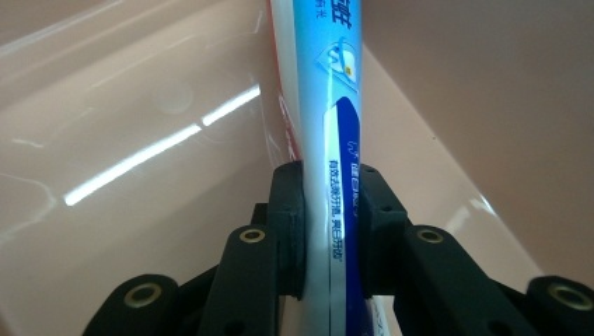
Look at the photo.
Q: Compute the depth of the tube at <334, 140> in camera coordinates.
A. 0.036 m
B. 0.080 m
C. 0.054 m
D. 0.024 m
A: B
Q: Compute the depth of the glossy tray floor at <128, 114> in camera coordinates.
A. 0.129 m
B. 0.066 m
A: A
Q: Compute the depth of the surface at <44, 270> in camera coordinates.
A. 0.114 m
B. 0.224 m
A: A
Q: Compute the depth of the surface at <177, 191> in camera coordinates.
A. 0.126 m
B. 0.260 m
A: A
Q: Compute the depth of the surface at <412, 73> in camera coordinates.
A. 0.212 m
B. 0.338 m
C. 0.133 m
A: C
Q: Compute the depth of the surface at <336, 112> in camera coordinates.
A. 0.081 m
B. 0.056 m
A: A
